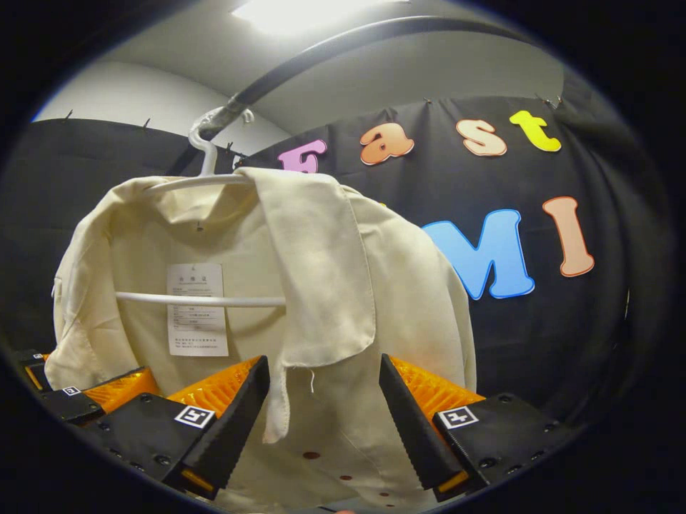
The depth at the point at (301, 258) is 11.8cm.
The camera sees the point at (229, 216) at a depth of 15.6cm.
The point at (375, 206) appears at a camera distance of 14.7cm.
The point at (176, 299) lies at roughly 12.6cm from the camera.
The depth at the point at (443, 170) is 70.2cm.
From the lens, the point at (211, 369) is about 14.4cm away.
In this image, the depth of the point at (438, 279) is roughly 13.6cm.
